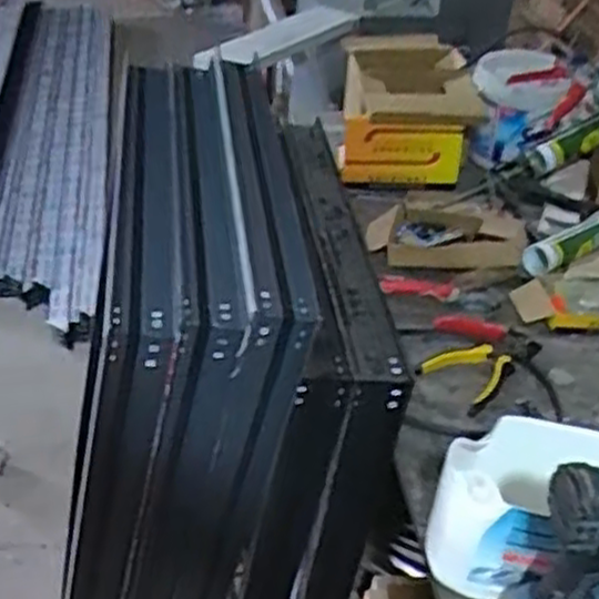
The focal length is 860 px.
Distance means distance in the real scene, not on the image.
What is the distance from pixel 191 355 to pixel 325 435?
8.38 inches

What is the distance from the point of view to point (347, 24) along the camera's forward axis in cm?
219.0

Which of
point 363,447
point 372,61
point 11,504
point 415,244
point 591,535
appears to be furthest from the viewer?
point 11,504

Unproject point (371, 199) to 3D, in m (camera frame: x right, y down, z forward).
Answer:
(0.121, -0.169, 1.467)

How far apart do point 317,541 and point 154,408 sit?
313 mm

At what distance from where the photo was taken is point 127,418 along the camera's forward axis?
0.917 metres

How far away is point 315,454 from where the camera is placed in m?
1.004

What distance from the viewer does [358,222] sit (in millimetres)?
1382

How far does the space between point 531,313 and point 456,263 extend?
152mm

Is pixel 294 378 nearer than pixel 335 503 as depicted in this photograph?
Yes

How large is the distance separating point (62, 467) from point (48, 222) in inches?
40.78

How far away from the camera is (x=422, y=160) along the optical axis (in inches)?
58.40

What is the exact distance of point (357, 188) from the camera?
4.883ft

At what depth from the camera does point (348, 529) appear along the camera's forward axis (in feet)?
3.508

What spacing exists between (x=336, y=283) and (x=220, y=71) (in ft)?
1.761

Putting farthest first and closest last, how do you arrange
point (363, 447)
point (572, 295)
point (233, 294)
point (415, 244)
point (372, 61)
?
point (372, 61), point (415, 244), point (572, 295), point (363, 447), point (233, 294)

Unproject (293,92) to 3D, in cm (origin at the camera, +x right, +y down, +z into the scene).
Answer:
(-2.0, -64.9, 272.9)

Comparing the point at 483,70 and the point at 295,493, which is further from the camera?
the point at 483,70

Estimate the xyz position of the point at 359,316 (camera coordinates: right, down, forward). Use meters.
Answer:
(0.073, 0.021, 1.037)

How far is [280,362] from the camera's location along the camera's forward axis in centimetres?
90.7

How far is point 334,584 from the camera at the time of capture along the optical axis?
1101mm

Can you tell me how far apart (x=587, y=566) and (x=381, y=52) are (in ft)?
3.559

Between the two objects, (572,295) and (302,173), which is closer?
(572,295)
